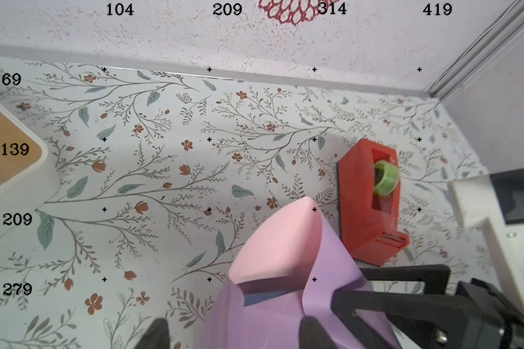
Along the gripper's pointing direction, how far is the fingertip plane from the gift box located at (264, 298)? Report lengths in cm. 7.3 cm
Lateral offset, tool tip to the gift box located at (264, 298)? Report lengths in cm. right: 1.5 cm
